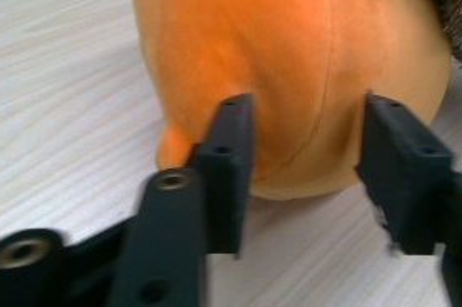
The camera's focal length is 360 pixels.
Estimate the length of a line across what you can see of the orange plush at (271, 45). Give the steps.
Physical size ≈ 10.7 cm
Opposite edges: (148, 68), (435, 15)
Size in the image = √((435 - 148)² + (68 - 15)²) = 292 px
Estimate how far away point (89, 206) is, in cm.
15.5
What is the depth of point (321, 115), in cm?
10.9
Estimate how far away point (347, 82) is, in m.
0.103
